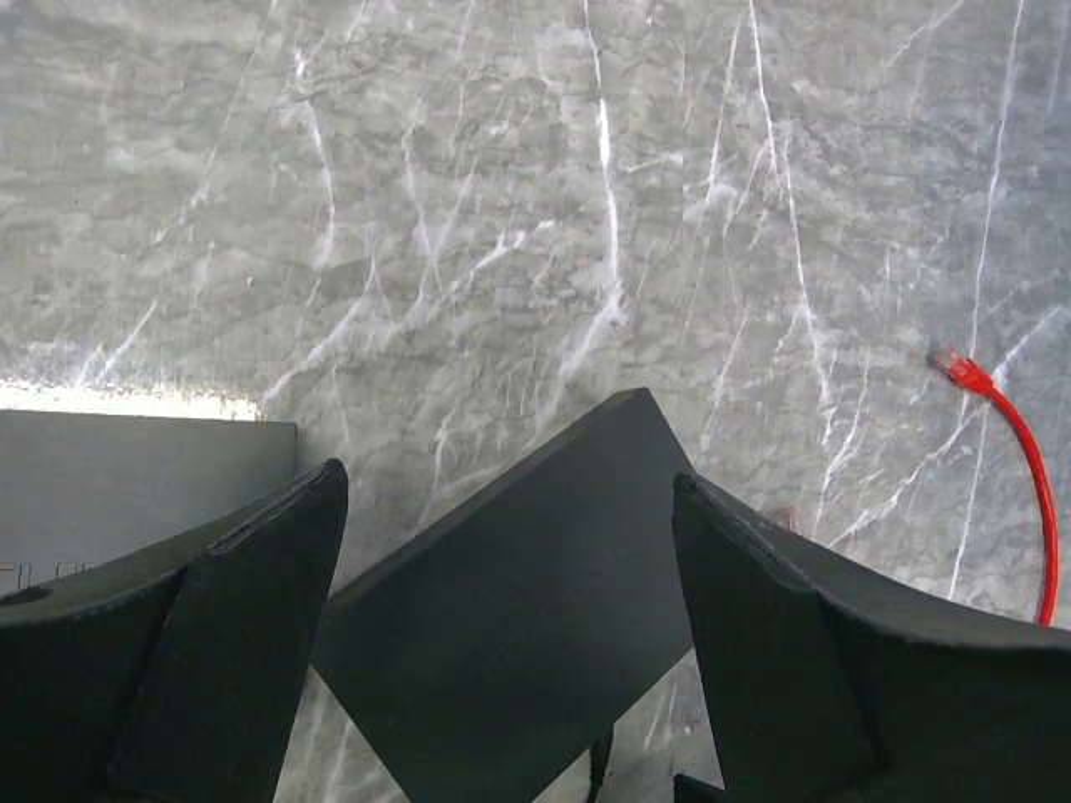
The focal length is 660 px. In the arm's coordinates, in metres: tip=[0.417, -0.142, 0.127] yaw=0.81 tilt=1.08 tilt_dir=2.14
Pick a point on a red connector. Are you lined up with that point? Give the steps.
Red connector: at (961, 368)
Spot straight below the gripper: (403, 489)
Gap right in the image ≈ 0.302 m
Gap up in the image ≈ 0.071 m
Image right, in the arm's axes = (cos(yaw), sin(yaw)) = (cos(0.81), sin(0.81)) = (0.689, 0.724)
Image up, in the arm's axes = (-sin(yaw), cos(yaw)) = (-0.724, 0.689)
Move = gap right × image right + gap up × image up = 0.302 × (0.689, 0.724) + 0.071 × (-0.724, 0.689) = (0.157, 0.268) m
Goal = tip + move = (0.417, -0.142) + (0.157, 0.268) = (0.574, 0.126) m
Distance to move = √(0.157² + 0.268²) = 0.311 m
Lined up (within 0.02 m)? 0.311 ≥ 0.02, so no
